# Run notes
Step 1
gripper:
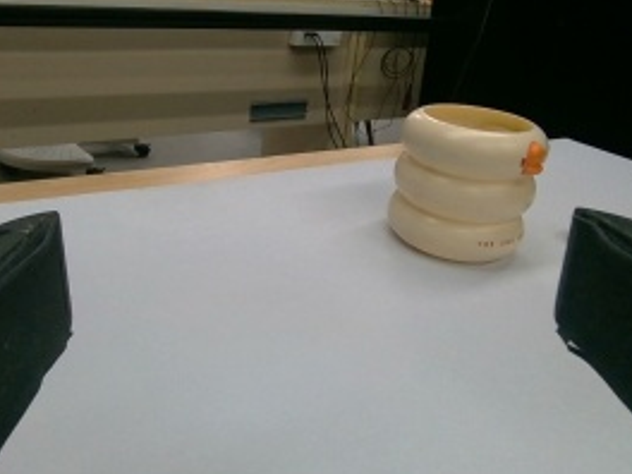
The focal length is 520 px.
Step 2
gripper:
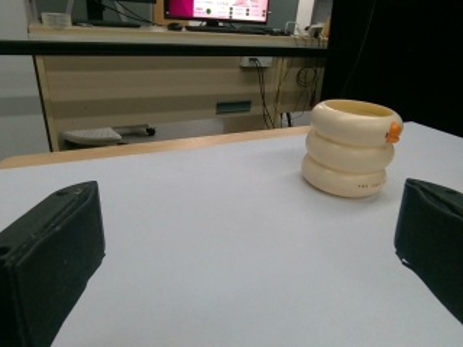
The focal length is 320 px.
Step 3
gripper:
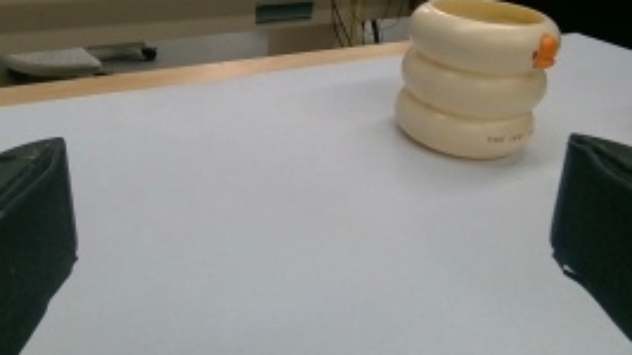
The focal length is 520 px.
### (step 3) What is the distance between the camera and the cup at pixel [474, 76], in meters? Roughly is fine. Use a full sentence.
The distance between the lens and the cup at pixel [474, 76] is 0.34 meters.

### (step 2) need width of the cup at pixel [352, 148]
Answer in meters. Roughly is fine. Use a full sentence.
To grasp the cup at pixel [352, 148], the gripper must open about 0.10 meters.

